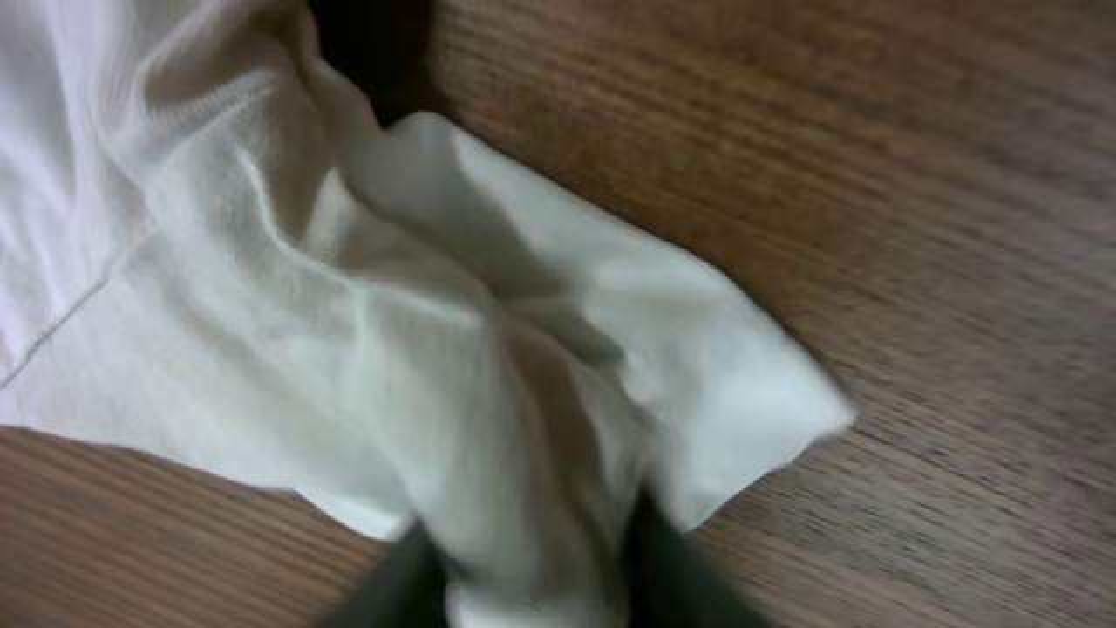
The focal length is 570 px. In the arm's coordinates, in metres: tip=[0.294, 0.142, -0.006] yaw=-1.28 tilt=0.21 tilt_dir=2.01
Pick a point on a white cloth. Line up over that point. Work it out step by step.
White cloth: pixel (323, 311)
Going straight down, the gripper lands at: (551, 520)
Error right in the picture ≈ -0.031 m
Error up in the picture ≈ 0.039 m
Picture right, in the arm's axes = (cos(yaw), sin(yaw)) = (cos(-1.28), sin(-1.28)) = (0.287, -0.958)
Picture up, in the arm's axes = (-sin(yaw), cos(yaw)) = (0.958, 0.287)
Move = error right · picture right + error up · picture up = -0.031 · (0.287, -0.958) + 0.039 · (0.958, 0.287) = (0.028, 0.041) m
Target = tip + move = (0.294, 0.142) + (0.028, 0.041) = (0.322, 0.183) m
Length of the move = √(0.028² + 0.041²) = 0.050 m
Lined up to begin with (within 0.02 m)? 0.050 ≥ 0.02, so no
